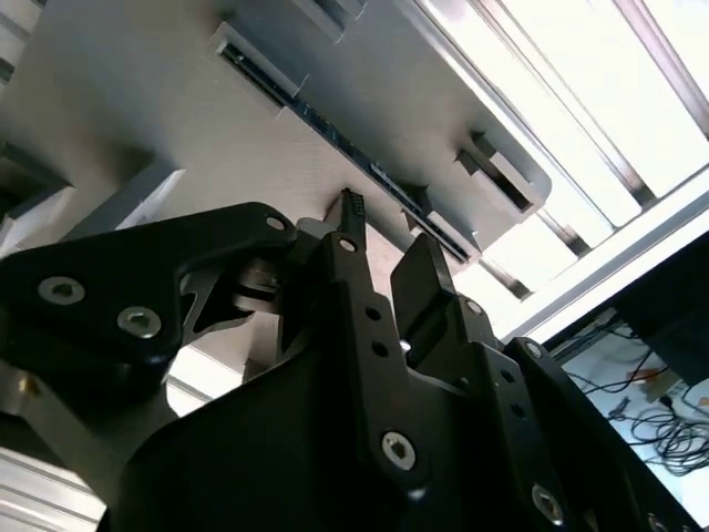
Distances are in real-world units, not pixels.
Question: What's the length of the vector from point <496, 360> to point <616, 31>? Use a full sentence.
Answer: The 3D distance between point <496, 360> and point <616, 31> comes to 0.164 m.

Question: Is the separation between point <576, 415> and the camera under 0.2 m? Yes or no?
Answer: Yes.

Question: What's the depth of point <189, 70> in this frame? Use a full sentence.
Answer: In camera coordinates, point <189, 70> has a depth of 0.183 m.

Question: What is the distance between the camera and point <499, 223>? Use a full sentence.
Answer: Point <499, 223> sits 0.222 m from the camera.

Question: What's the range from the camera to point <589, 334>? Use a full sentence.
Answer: The distance between the lens and point <589, 334> is 1.113 m.

